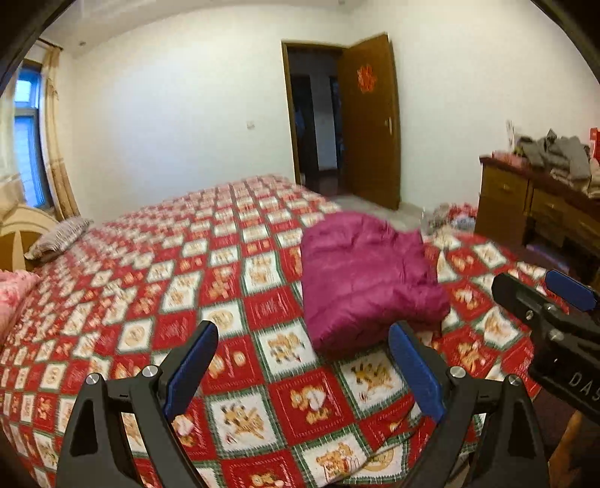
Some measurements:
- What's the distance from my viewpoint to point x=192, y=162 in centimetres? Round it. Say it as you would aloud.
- Two hundred one centimetres.
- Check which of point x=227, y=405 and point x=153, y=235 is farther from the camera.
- Point x=153, y=235.
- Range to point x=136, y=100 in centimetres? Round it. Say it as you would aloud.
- One hundred forty-two centimetres.
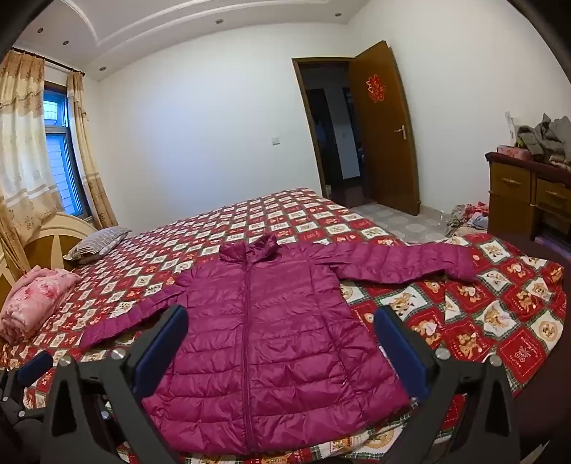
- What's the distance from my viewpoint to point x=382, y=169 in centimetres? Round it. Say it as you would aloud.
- Two hundred fifty-eight centimetres.
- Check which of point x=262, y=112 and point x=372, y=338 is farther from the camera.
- Point x=262, y=112.
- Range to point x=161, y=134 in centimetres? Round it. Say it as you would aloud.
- Two hundred five centimetres.
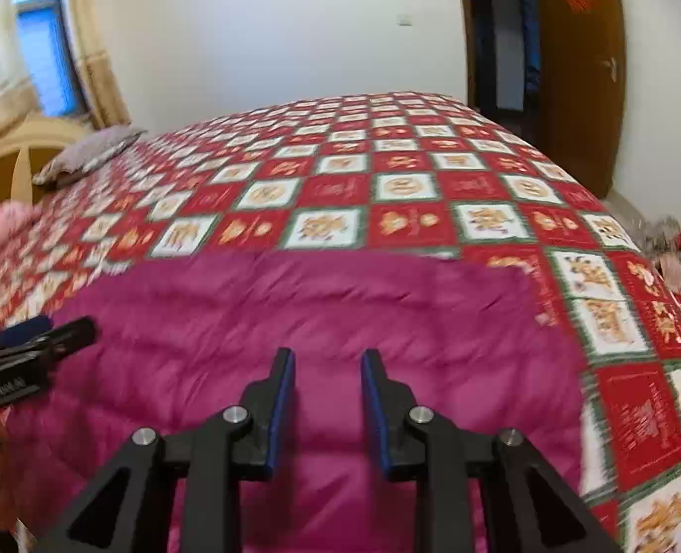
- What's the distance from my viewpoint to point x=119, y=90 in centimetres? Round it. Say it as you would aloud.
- One hundred thirty-one centimetres.
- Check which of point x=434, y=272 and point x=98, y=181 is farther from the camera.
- Point x=98, y=181.
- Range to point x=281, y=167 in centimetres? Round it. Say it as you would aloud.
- Forty-nine centimetres.
